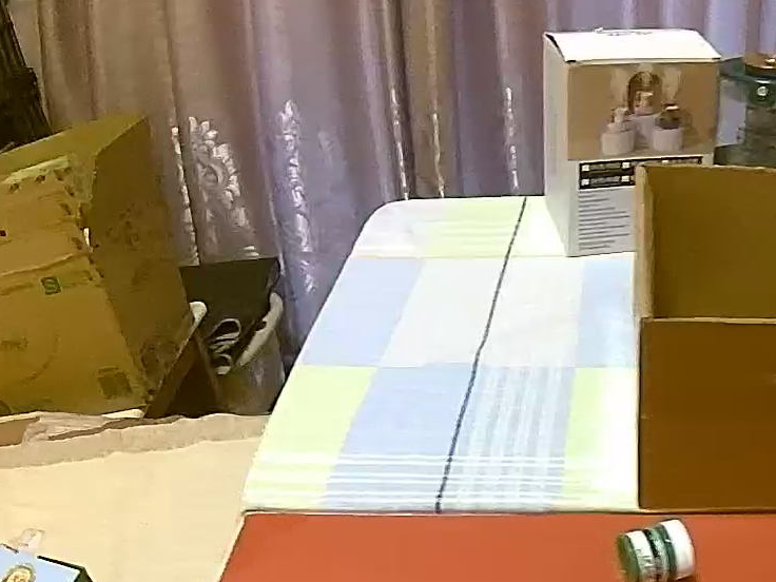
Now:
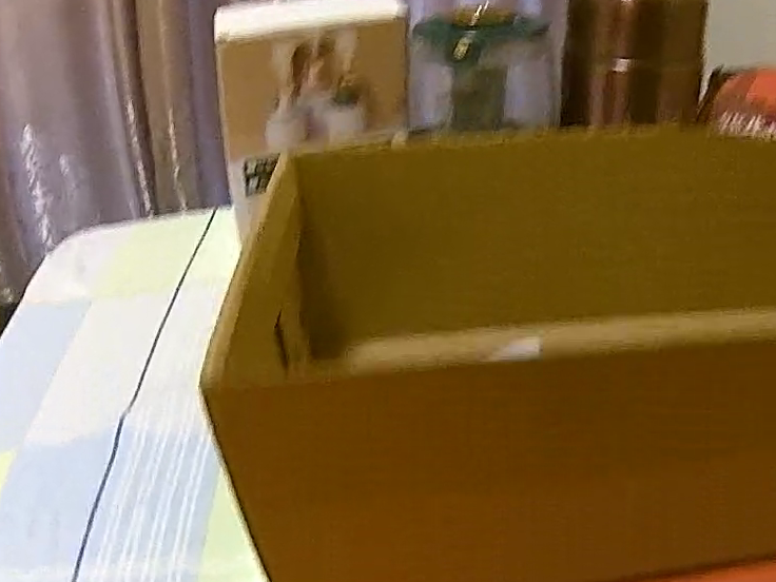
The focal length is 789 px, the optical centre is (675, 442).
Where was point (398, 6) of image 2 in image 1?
[711, 52]
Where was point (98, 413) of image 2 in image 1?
[448, 346]
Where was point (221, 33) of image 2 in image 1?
[571, 54]
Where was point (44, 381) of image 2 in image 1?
[392, 316]
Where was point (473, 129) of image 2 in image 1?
[772, 157]
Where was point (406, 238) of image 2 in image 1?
[727, 240]
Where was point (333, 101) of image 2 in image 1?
[659, 122]
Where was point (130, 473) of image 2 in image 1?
[490, 393]
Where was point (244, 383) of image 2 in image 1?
[673, 322]
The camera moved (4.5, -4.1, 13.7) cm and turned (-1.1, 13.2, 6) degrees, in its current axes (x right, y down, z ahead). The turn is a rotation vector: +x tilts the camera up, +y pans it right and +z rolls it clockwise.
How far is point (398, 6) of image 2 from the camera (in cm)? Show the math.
Match in image 1: (711, 52)
Lens distortion: too large to triangulate
Depth ≈ 44.7 cm
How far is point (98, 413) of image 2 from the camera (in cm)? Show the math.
Match in image 1: (448, 346)
Lens distortion: too large to triangulate
Depth ≈ 37.6 cm
